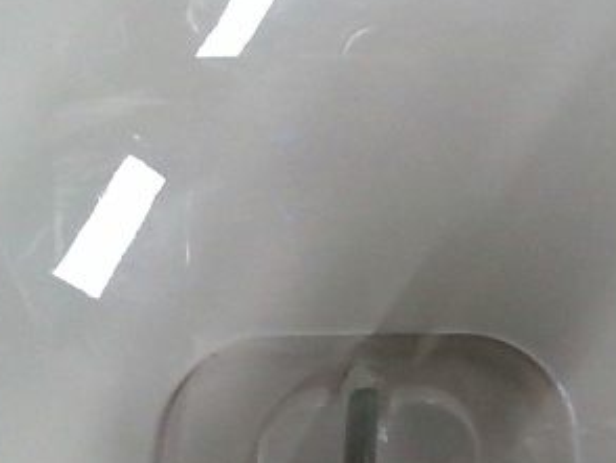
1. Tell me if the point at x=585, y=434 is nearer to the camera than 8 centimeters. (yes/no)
No
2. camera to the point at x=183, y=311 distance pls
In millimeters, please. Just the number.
178
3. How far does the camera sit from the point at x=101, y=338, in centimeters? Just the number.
17.7
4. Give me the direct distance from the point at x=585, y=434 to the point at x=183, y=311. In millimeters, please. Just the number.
94
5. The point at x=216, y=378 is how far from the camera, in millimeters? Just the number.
181
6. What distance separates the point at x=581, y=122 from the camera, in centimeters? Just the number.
15.9
